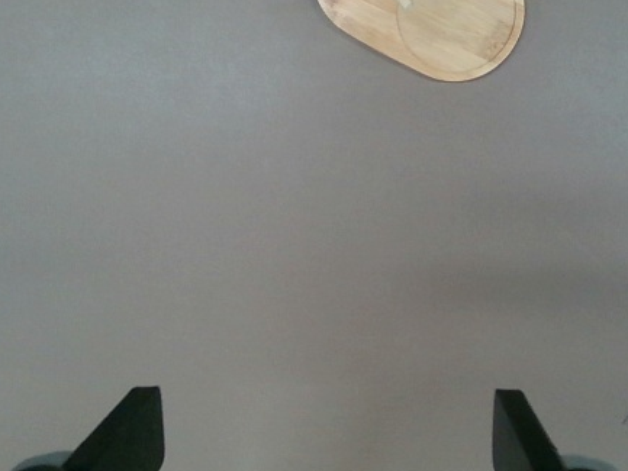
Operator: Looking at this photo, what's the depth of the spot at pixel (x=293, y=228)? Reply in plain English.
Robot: Relative to the camera, the spot at pixel (x=293, y=228) sits at a depth of 609 millimeters.
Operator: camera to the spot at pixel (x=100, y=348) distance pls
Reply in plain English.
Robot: The camera is separated from the spot at pixel (x=100, y=348) by 655 millimeters.
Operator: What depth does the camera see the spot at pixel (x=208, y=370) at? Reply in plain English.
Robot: In this image, the depth of the spot at pixel (x=208, y=370) is roughly 649 millimeters.
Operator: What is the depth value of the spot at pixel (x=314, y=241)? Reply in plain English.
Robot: From the lens, the spot at pixel (x=314, y=241) is about 610 millimeters away.
